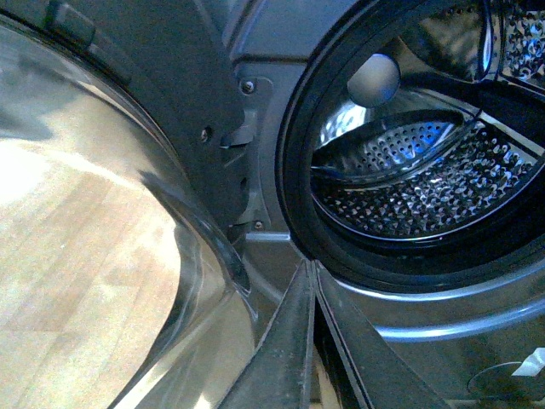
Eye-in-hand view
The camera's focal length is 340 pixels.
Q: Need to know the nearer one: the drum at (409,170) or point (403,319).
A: Pretty sure it's point (403,319).
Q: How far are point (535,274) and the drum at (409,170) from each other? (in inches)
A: Roughly 16.3 in in a straight line.
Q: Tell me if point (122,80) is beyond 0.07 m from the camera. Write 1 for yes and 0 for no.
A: 1
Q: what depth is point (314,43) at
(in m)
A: About 0.267 m.
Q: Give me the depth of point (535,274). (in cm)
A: Somewhere near 41.9 cm.
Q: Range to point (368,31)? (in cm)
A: Around 26.3 cm.
